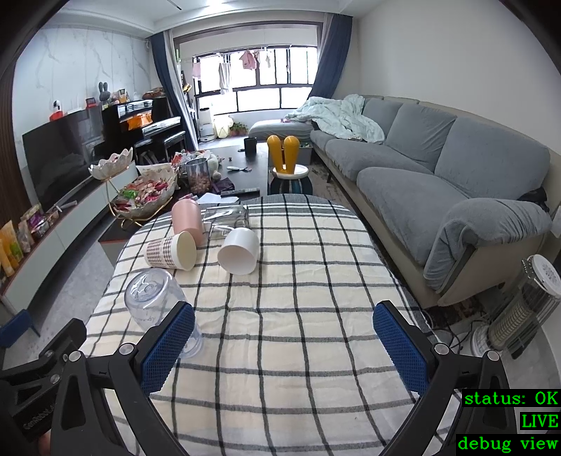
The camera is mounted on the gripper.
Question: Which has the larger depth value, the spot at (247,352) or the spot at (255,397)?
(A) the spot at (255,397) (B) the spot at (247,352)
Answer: (B)

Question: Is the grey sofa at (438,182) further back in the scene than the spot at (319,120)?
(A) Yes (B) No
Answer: (B)

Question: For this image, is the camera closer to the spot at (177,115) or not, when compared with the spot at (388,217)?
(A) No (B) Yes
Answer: (A)

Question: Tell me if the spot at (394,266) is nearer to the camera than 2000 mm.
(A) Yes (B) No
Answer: (A)

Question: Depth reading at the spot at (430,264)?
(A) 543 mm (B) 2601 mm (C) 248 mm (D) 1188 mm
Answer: (A)

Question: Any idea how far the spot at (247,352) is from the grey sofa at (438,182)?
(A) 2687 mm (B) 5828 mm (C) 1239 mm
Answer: (C)

